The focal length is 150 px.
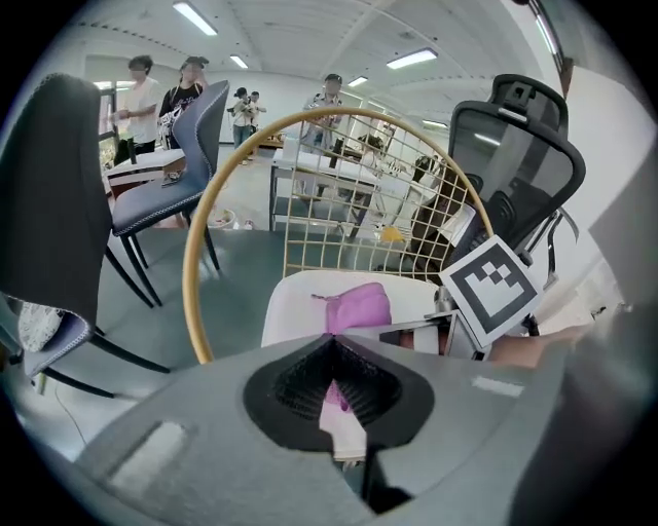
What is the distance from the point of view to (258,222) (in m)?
1.487

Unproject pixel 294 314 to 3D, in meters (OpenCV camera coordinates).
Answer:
(-0.048, 0.072, 0.193)

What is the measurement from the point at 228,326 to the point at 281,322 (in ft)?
1.846

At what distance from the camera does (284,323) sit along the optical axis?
6.98 inches

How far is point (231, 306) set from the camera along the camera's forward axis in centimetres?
61.1

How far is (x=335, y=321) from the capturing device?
194 millimetres

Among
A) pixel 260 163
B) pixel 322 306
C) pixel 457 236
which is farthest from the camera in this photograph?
pixel 260 163

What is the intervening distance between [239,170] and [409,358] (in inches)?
135.07

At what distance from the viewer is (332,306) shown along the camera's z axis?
21.0cm

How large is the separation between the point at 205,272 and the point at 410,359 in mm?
926

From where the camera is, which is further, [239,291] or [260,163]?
[260,163]

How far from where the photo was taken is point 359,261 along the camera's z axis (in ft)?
3.536

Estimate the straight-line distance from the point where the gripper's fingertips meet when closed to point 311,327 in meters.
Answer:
0.098

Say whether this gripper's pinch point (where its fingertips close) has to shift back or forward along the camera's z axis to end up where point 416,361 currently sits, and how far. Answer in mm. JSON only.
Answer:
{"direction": "back", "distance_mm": 49}

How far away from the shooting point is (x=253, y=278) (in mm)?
739

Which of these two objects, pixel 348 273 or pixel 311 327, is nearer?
pixel 311 327

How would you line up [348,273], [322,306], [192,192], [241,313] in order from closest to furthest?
[322,306]
[348,273]
[192,192]
[241,313]

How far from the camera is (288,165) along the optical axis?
0.747 m

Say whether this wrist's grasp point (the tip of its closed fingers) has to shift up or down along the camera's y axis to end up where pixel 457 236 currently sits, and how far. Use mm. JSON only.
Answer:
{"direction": "up", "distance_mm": 141}

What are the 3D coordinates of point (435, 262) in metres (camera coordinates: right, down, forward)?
(0.435, 0.011, 0.582)

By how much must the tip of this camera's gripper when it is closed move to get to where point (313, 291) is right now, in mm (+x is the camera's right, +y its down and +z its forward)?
(-37, -4, 128)

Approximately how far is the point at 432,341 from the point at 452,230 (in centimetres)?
58.3

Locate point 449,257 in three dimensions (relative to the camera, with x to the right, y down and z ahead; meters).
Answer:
(0.461, -0.010, 0.522)

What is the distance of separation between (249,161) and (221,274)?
3402 millimetres

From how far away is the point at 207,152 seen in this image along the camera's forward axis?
0.352 metres

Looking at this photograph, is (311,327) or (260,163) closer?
(311,327)

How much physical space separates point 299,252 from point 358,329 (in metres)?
0.865
